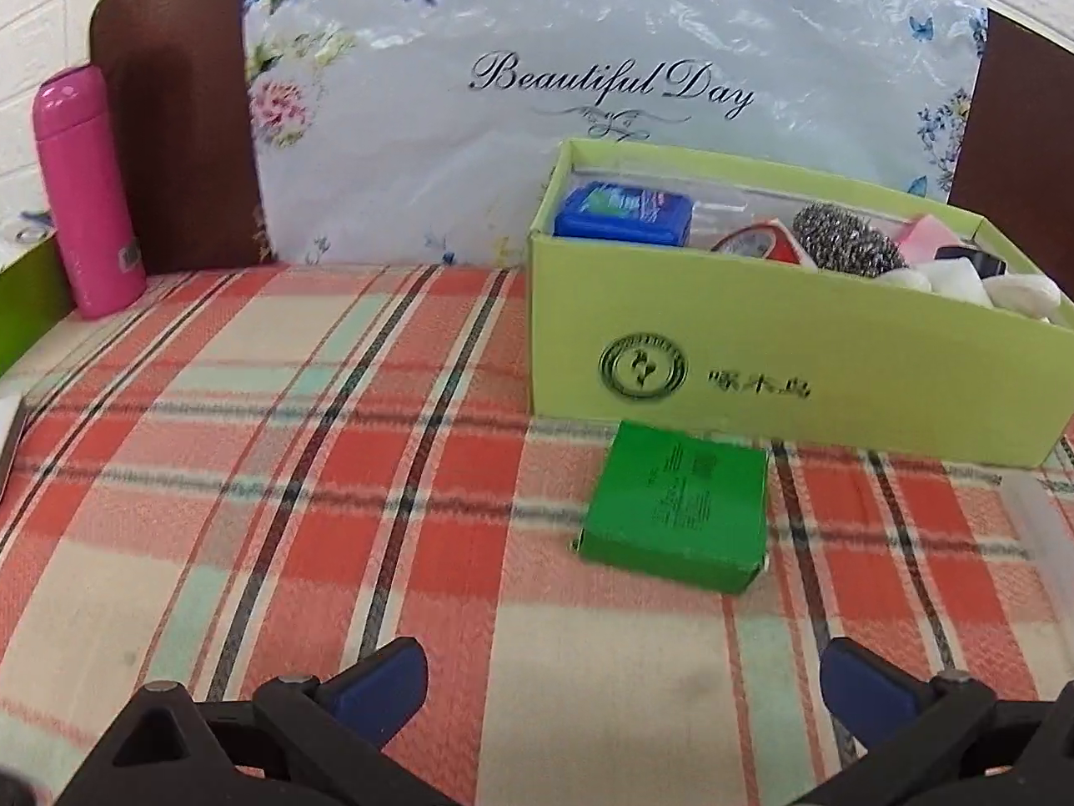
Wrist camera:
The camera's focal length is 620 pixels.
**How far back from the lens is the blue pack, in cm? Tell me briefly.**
Roughly 24.8 centimetres.

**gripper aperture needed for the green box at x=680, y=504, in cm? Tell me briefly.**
6.2 centimetres or so.

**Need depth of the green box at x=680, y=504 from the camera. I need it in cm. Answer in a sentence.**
I'd estimate 22.0 centimetres.

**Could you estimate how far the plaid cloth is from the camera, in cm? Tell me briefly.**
About 23.4 centimetres.

